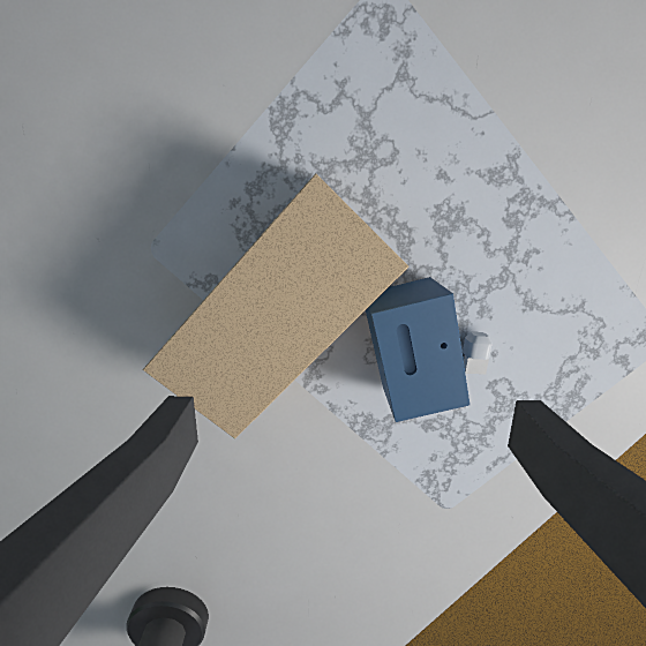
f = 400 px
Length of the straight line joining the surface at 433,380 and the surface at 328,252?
about 0.14 m

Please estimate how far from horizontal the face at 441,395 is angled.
about 0 degrees

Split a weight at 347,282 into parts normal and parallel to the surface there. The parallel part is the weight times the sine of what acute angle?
about 0 degrees

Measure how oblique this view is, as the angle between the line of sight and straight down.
about 18 degrees

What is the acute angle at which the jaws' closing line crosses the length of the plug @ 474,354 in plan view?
about 87 degrees

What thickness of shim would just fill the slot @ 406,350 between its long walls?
about 0.01 m

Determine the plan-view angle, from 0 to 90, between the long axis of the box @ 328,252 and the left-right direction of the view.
about 47 degrees

